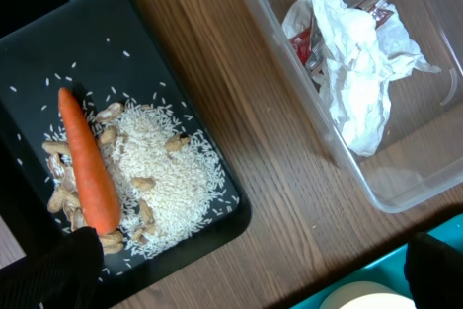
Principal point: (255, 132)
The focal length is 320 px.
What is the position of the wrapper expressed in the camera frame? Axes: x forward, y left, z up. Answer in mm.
[279, -46, 73]
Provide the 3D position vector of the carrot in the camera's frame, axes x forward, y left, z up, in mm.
[278, 147, -34]
